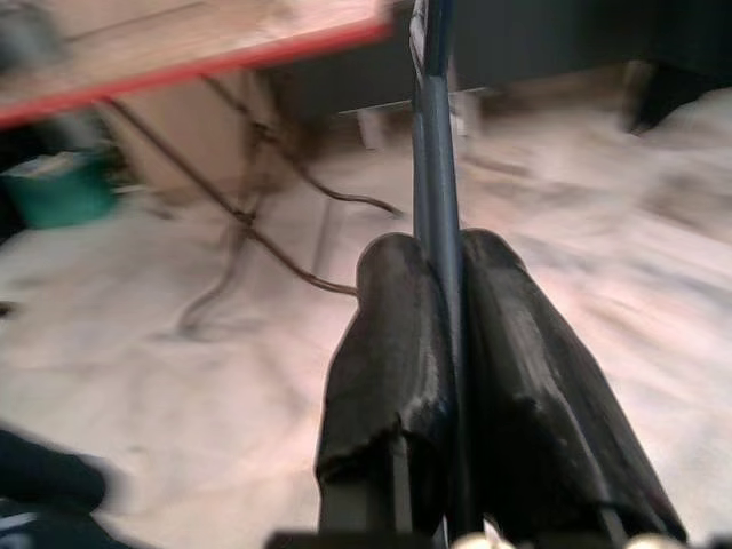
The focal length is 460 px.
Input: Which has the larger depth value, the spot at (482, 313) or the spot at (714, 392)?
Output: The spot at (714, 392).
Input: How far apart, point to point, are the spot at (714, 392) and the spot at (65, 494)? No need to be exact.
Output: 102 cm.
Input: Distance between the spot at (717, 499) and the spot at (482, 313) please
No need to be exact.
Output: 93 cm.
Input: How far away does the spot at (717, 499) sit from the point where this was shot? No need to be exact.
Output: 73 cm.
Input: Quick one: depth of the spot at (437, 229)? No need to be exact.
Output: 9 cm.
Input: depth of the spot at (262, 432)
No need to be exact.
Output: 97 cm.
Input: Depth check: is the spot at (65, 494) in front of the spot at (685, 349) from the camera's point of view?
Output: Yep.
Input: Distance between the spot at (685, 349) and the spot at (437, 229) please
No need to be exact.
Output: 107 cm.
